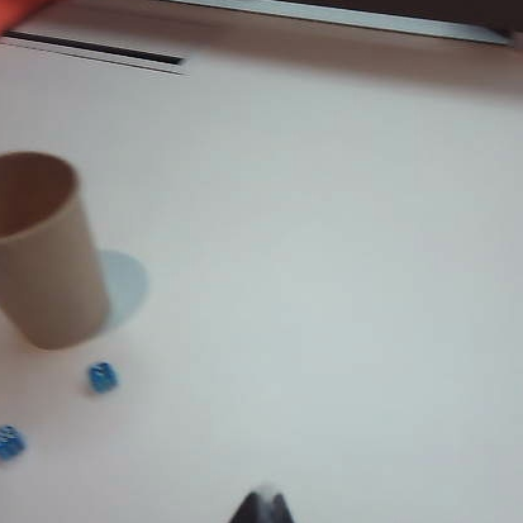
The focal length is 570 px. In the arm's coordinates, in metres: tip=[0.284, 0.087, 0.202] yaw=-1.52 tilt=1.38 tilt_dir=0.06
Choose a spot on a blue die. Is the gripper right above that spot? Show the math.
Blue die: at (5, 442)
Spot straight below the gripper: below the image
Offset right in the image ≈ -0.150 m
Offset up in the image ≈ 0.103 m
Image right, in the arm's axes = (cos(yaw), sin(yaw)) = (cos(-1.52), sin(-1.52)) = (0.051, -0.999)
Image up, in the arm's axes = (-sin(yaw), cos(yaw)) = (0.999, 0.051)
Move = offset right · image right + offset up · image up = -0.150 · (0.051, -0.999) + 0.103 · (0.999, 0.051) = (0.095, 0.155) m
New position = tip + move = (0.284, 0.087) + (0.095, 0.155) = (0.379, 0.242) m
Distance to move = √(0.095² + 0.155²) = 0.182 m
Lined up (within 0.02 m)? 0.182 ≥ 0.02, so no
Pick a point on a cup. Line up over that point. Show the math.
Cup: at (9, 215)
Spot straight below the gripper: below the image
Offset right in the image ≈ -0.174 m
Offset up in the image ≈ 0.214 m
Image right, in the arm's axes = (cos(yaw), sin(yaw)) = (cos(-1.52), sin(-1.52)) = (0.051, -0.999)
Image up, in the arm's axes = (-sin(yaw), cos(yaw)) = (0.999, 0.051)
Move = offset right · image right + offset up · image up = -0.174 · (0.051, -0.999) + 0.214 · (0.999, 0.051) = (0.205, 0.185) m
New position = tip + move = (0.284, 0.087) + (0.205, 0.185) = (0.489, 0.272) m
Distance to move = √(0.205² + 0.185²) = 0.276 m
Lined up before moving (within 0.02 m)? 0.276 ≥ 0.02, so no
